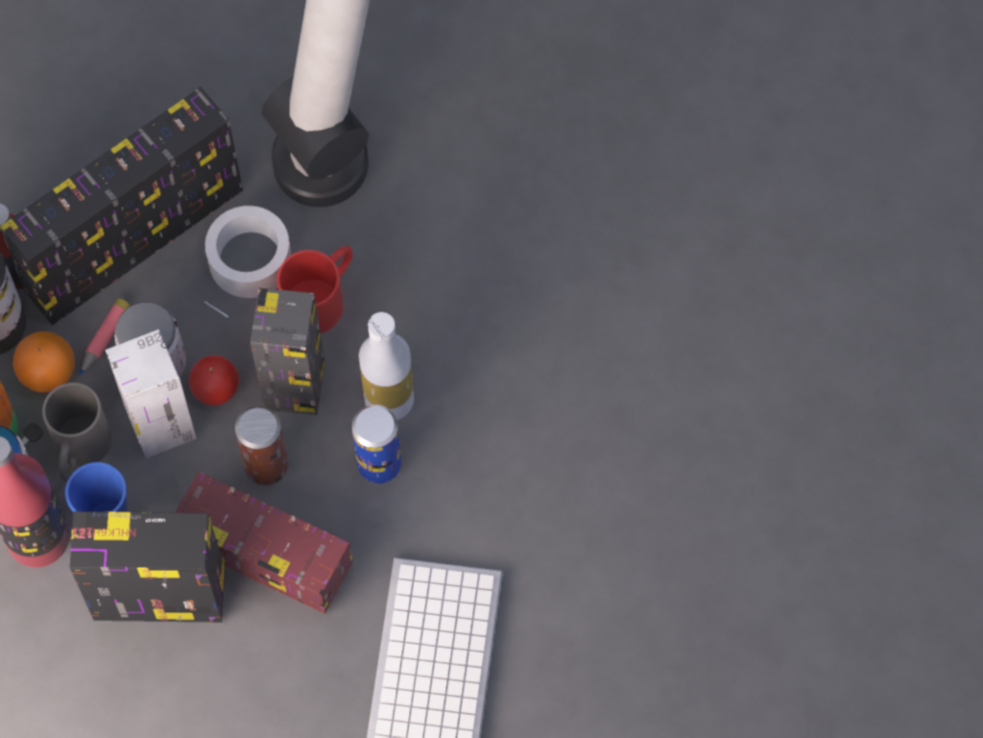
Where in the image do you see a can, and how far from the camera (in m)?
(376, 444), 3.362 m

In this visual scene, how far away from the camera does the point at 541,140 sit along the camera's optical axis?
11.992ft

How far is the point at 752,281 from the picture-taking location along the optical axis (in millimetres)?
3581

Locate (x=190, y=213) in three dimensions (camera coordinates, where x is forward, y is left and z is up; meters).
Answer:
(3.580, 0.372, 0.192)

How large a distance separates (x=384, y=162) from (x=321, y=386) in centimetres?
31.3

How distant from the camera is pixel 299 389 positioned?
344.5 centimetres

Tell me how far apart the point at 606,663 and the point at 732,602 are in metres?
0.17

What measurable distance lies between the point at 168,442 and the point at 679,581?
634 mm

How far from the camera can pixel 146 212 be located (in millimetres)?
3495

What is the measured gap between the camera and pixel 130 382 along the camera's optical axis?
3320 mm

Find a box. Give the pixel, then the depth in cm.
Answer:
[152,393], 333.2 cm

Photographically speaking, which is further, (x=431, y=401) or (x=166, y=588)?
(x=431, y=401)

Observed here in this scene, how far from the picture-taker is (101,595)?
10.921 feet

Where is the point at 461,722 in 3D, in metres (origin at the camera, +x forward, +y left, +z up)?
(3.356, 0.035, -0.409)

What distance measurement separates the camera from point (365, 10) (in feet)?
10.84

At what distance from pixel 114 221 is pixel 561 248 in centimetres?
55.5

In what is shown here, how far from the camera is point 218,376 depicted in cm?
347.9

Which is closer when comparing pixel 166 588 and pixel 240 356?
pixel 166 588
